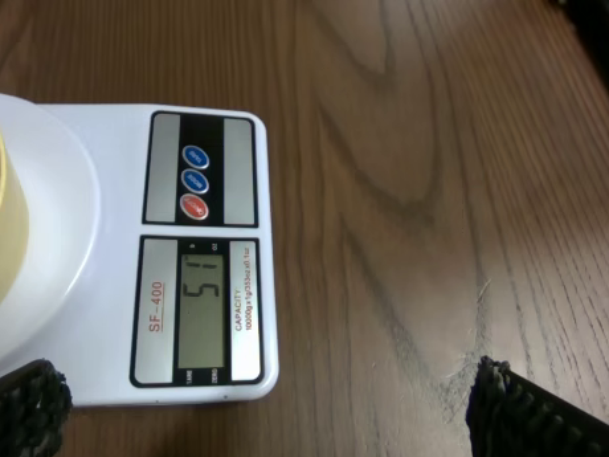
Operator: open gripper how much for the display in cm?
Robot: 1.9 cm
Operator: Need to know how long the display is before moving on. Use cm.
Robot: 5.1 cm
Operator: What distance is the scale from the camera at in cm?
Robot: 18.8 cm
